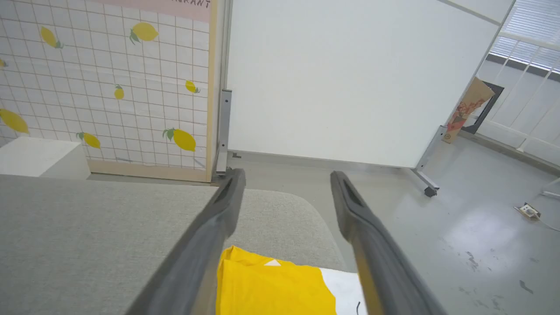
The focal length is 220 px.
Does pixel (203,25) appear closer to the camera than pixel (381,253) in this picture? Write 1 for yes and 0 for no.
0
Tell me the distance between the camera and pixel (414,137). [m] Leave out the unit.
1.170
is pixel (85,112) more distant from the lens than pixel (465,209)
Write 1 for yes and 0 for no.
0
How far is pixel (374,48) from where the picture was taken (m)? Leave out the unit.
0.897
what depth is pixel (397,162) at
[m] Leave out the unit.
1.256
